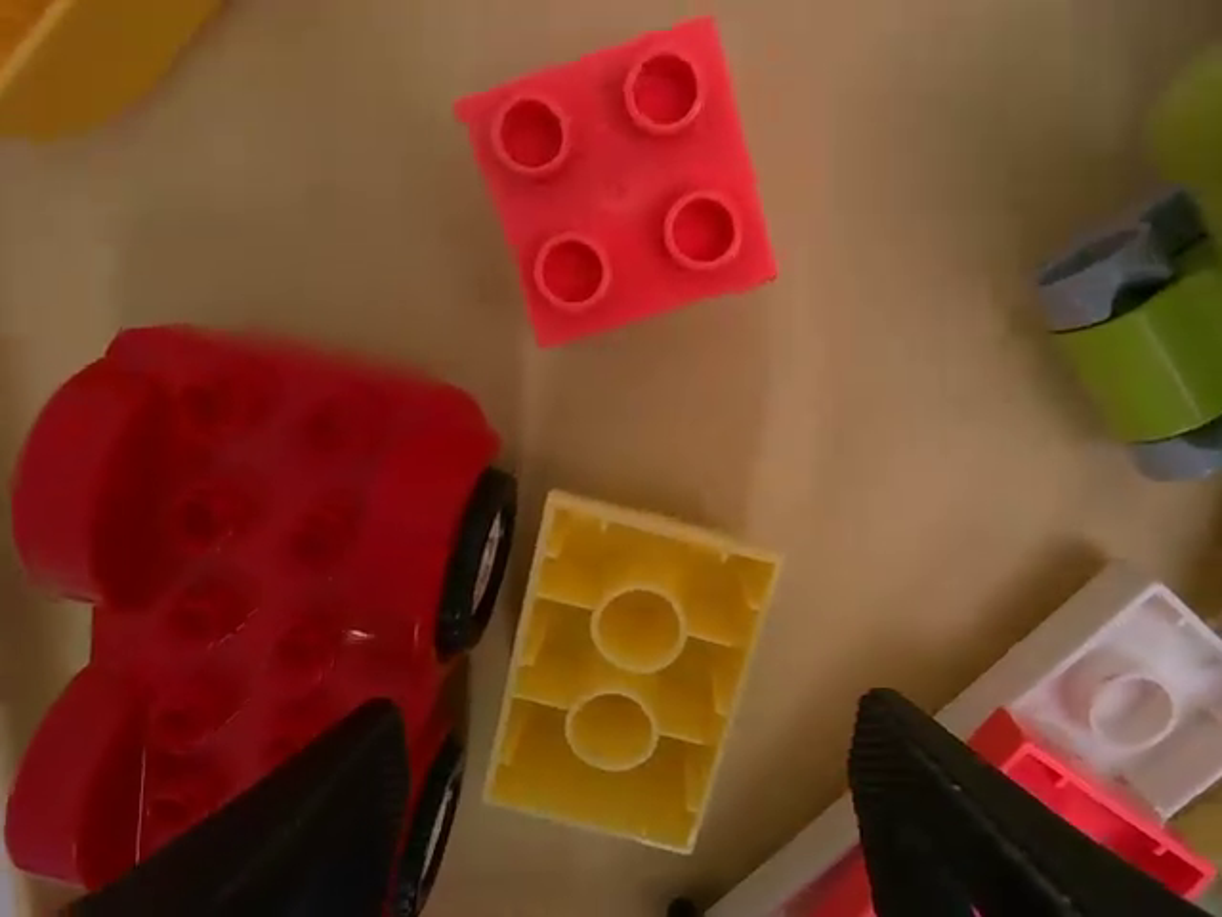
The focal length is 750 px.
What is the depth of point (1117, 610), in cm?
10.9
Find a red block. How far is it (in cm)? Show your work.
Location: (613, 157)
Edge pixels: (582, 58), (658, 312)
Size in the image = sqrt((658 - 582)^2 + (312 - 58)^2) = 265 px
True size ≈ 3.1 cm
Distance = focal length * true size / size in the image = 750 * 3.1 / 265 = 8.8 cm
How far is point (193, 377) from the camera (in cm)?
10.2
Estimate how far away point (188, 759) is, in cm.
10.7
